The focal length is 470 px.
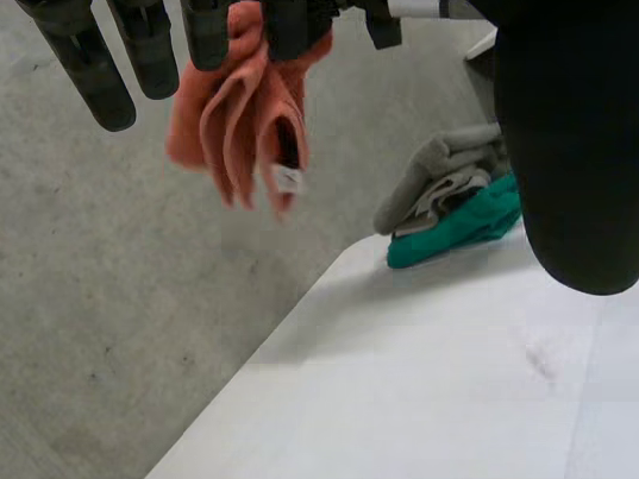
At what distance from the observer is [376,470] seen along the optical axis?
0.38 meters

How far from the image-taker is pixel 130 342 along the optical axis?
664 mm

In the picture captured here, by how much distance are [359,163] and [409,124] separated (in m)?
0.28

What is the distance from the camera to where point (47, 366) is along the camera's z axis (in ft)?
1.93

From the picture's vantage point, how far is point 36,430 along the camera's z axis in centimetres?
56.2

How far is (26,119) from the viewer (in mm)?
645

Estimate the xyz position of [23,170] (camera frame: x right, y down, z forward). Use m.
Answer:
(-0.412, -0.096, 0.626)

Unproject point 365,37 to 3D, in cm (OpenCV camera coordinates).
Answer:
(12.5, -55.1, 126.7)

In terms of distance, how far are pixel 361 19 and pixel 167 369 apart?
1042mm

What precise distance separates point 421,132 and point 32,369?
3.615 ft

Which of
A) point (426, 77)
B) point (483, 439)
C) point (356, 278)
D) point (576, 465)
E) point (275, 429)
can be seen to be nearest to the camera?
point (576, 465)

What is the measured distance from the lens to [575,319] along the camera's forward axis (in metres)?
0.40

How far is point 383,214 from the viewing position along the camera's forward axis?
27.74 inches

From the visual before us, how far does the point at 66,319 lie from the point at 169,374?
6.66 inches

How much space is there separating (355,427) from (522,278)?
0.754 feet

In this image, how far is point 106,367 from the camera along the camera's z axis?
2.082ft

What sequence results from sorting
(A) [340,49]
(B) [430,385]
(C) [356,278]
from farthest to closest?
1. (A) [340,49]
2. (C) [356,278]
3. (B) [430,385]

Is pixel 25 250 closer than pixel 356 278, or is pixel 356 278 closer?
pixel 25 250

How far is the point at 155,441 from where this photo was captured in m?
0.65

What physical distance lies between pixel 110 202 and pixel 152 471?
1.285 ft

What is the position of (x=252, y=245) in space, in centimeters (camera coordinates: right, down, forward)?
(-12.2, 1.1, 85.1)

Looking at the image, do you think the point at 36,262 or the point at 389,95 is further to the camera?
the point at 389,95

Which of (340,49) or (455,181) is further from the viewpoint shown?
(340,49)
